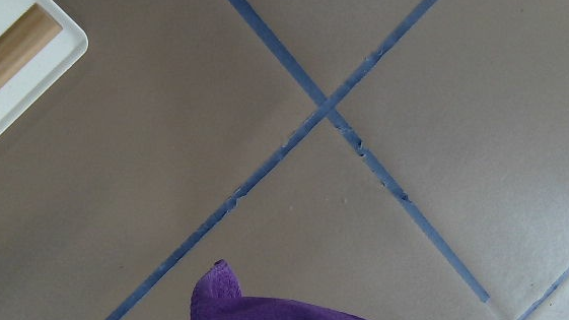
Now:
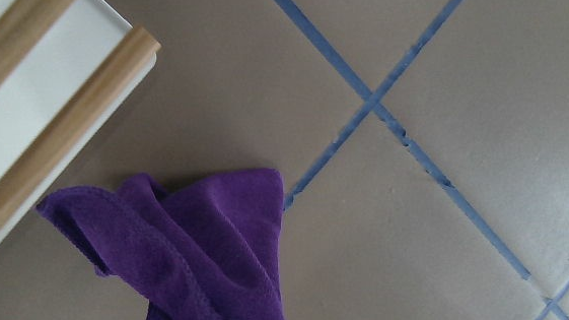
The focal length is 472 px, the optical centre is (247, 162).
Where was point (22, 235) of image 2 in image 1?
out of view
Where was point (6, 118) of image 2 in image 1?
out of view
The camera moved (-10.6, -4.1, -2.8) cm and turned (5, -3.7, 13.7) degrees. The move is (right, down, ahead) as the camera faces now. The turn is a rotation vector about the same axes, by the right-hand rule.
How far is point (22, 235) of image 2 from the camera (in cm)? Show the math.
In image 1: out of view, so can't triangulate
Depth ≈ 30.3 cm
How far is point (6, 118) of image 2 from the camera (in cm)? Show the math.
In image 1: out of view, so can't triangulate
Depth ≈ 28.6 cm
